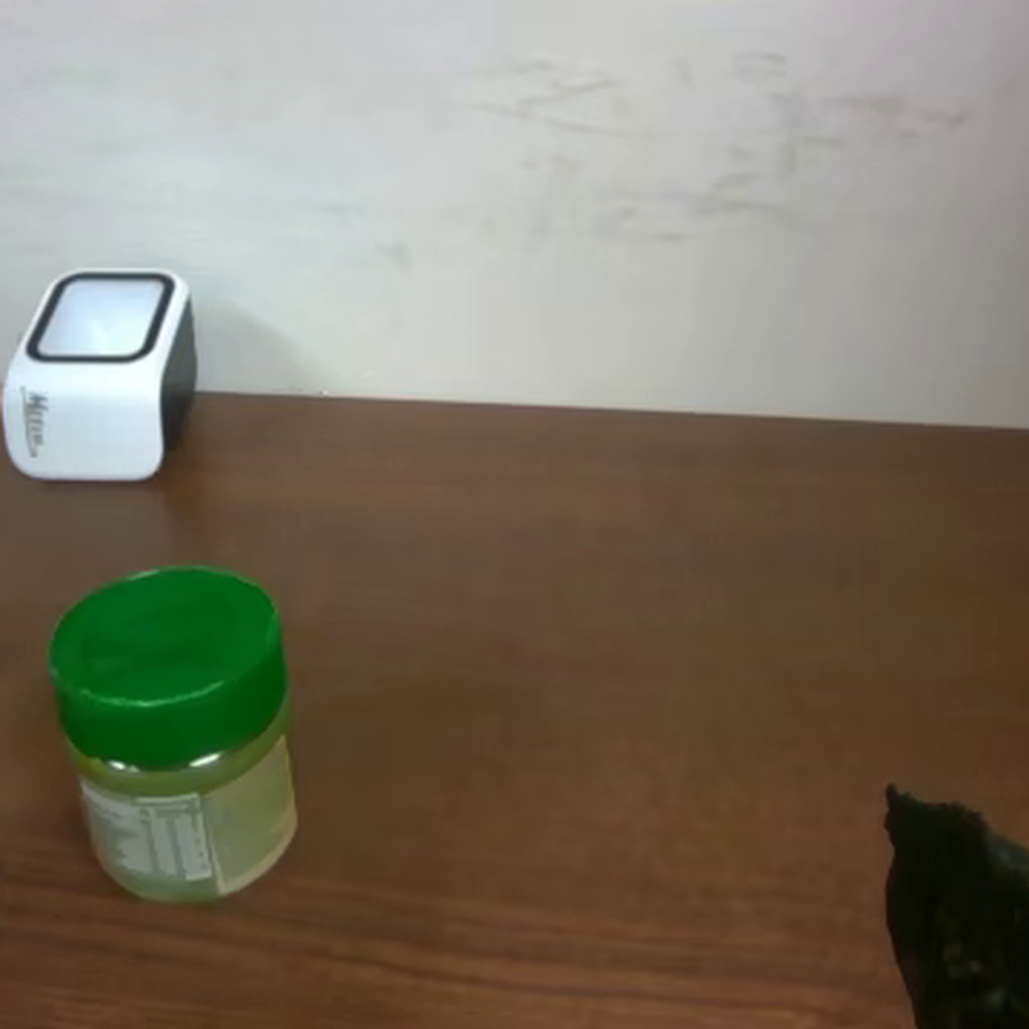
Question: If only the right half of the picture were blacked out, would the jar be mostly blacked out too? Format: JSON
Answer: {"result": "no"}

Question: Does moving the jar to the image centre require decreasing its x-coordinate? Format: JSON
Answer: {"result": "no"}

